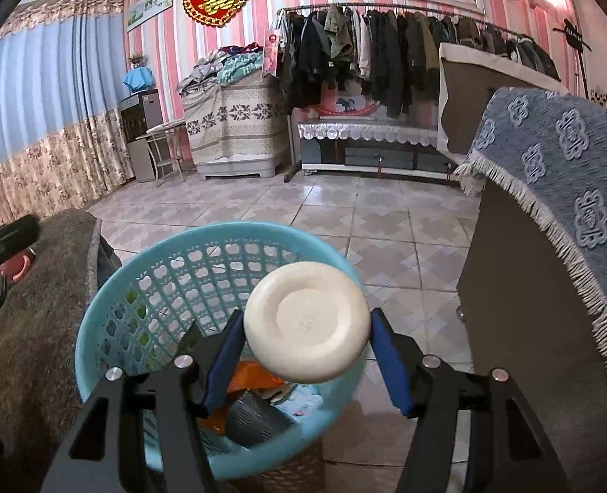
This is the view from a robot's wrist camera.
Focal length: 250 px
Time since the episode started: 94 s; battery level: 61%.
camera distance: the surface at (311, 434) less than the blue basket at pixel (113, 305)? yes
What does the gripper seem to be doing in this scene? It seems to be moving a round, pale object into or out of a basket.
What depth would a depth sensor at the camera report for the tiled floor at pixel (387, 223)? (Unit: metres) around 1.232 m
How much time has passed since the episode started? 94 seconds have passed since the episode started.
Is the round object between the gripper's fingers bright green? No, the round object between the fingers is an off-white cream color.
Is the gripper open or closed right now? Partly open, gripping an object
